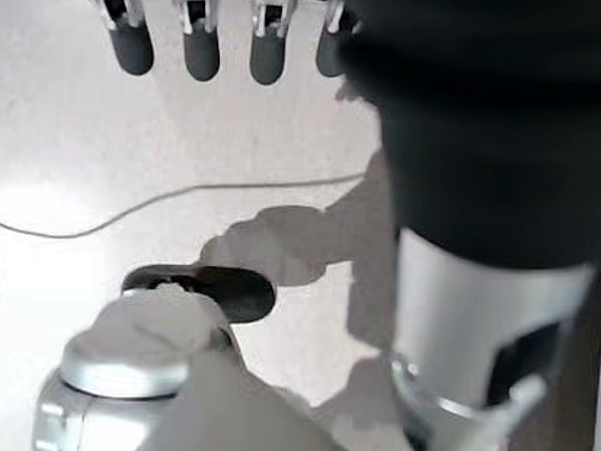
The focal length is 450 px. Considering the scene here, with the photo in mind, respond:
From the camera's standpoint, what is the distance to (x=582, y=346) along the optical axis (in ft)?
1.91

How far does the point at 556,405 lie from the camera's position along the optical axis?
22.51 inches

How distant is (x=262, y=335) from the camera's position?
53.2 cm

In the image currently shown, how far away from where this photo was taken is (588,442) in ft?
1.86

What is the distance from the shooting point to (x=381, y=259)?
55.7 cm

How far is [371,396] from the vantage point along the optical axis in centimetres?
53.8

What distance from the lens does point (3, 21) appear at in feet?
1.67

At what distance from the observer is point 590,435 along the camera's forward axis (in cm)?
57.0

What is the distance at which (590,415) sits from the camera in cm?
57.2
